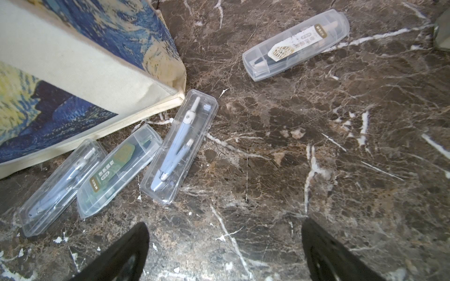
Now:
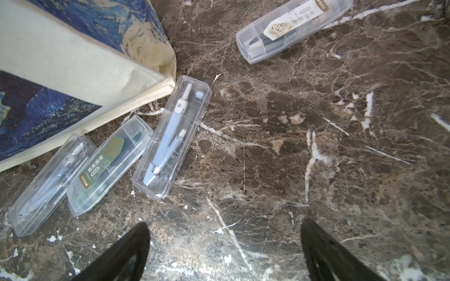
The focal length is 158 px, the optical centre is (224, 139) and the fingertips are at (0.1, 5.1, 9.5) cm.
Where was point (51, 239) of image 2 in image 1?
[57, 240]
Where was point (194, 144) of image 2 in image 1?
[200, 153]
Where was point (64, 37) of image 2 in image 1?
[100, 56]
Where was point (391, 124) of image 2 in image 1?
[385, 142]
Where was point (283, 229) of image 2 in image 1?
[283, 238]
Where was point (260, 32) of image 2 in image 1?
[265, 53]
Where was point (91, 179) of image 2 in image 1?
[101, 183]
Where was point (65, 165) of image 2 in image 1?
[76, 168]
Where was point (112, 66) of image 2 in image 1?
[134, 81]
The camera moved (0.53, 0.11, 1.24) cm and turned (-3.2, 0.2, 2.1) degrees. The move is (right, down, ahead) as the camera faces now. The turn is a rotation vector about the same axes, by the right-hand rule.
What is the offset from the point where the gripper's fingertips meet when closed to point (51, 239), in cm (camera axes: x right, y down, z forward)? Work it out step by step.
In image 1: (57, 240)
Lens distortion: small
Corrected for the turn = (57, 240) rotated by (3.2, -0.2, -2.1) degrees = (65, 234)
Shift in x = 65 − 51 = 14 px
Pixels from centre = 65 − 224 = -159 px
Depth = (focal length × move right − pixels from centre × move ahead) / shift = (158 × 0.53 − (-159) × 1.24) / 14 = (83.74 − (-197.16)) / 14 = 280.9 / 14 = 20.1 cm
Right of the camera ≈ -22.1 cm
Down from the camera ≈ 11.9 cm
Offset = (right, down, depth) − fingertips = (-22.1, 11.9, 20.1) − (0.1, 5.1, 9.5) = (-22.2, 6.8, 10.6) cm
Between the fingers? no
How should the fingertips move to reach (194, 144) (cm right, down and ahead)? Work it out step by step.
In image 1: (200, 153)
Lens distortion: small
Corrected for the turn = (200, 153) rotated by (3.2, -0.2, -2.1) degrees = (200, 145)
Shift in x = 200 − 194 = 6 px, too small to triangulate
Estimated depth ≈ 19.6 cm
Right of the camera = (x − centre x) × depth / focal length = (194 − 224) × 19.6 / 158 = -3.7 cm
Down from the camera = (y − centre y) × depth / focal length = (144 − 139) × 19.6 / 158 = 0.6 cm
Offset = (right, down, depth) − fingertips = (-3.7, 0.6, 19.6) − (0.1, 5.1, 9.5) = (-3.8, -4.5, 10.1) cm
Between the fingers? no
